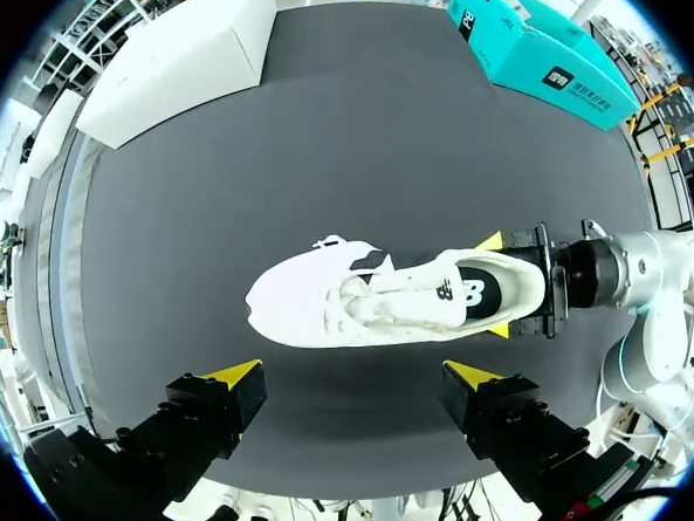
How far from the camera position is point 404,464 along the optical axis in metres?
0.260

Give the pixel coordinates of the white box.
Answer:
(174, 61)

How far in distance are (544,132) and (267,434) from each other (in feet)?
2.173

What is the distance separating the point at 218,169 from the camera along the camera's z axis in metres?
0.302

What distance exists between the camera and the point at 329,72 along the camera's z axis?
306 millimetres

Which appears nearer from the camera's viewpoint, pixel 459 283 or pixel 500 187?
pixel 459 283

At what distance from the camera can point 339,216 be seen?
289 mm

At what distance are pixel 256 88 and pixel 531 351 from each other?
58.1cm

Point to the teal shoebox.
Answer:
(536, 54)

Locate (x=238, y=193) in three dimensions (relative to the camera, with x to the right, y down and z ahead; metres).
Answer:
(-0.144, -0.089, 0.297)

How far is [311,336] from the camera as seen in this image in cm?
21.2

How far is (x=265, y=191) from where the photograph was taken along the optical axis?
11.64 inches

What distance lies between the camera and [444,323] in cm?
17.8

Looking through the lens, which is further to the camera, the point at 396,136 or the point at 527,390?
the point at 396,136

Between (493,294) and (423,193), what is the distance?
146mm

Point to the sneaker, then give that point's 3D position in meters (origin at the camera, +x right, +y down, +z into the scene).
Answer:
[369, 303], at (0.018, 0.035, 0.198)

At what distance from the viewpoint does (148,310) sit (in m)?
0.292

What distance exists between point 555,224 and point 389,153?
0.276m

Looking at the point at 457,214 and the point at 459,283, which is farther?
the point at 457,214

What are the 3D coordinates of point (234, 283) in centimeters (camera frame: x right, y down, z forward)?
(-14.2, 2.8, 28.9)
